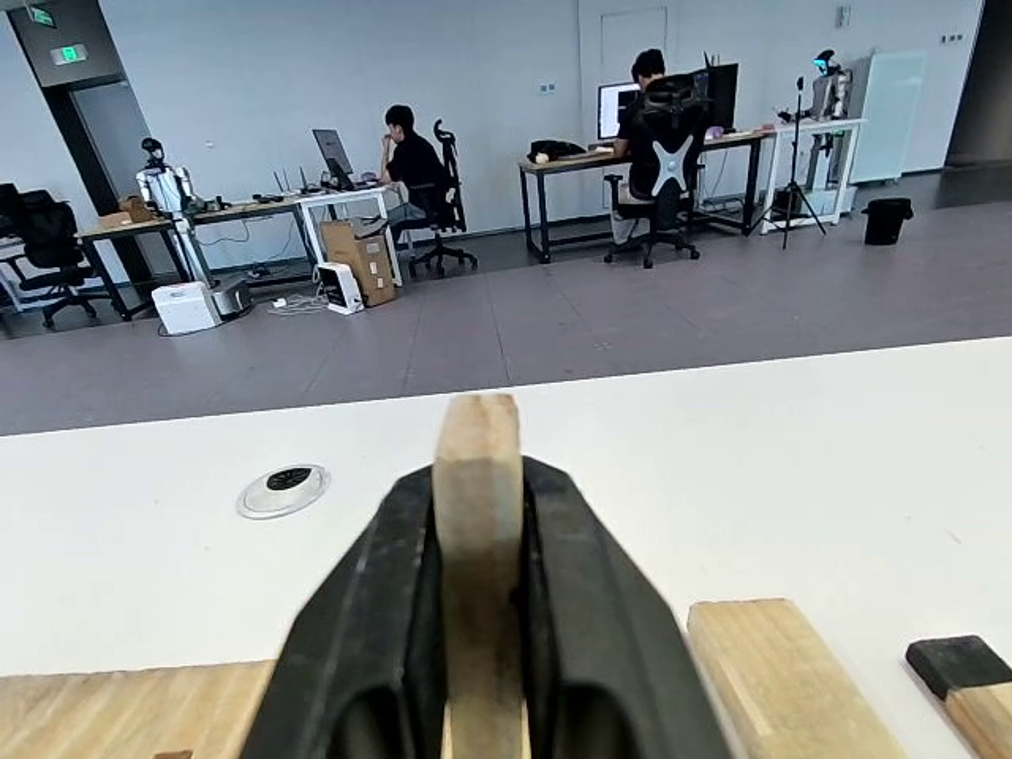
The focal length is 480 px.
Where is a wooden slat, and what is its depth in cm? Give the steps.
Location: (476, 470)
Edges: (443, 577), (517, 577)
Span in the image = 517 − 443 = 74 px
True span ≈ 1.1 cm
Distance from the camera = focal length × true span / span in the image = 480 × 1.1 / 74 = 7.1 cm
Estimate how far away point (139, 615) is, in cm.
26.5
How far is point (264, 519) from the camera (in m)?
0.32
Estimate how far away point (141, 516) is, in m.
0.34
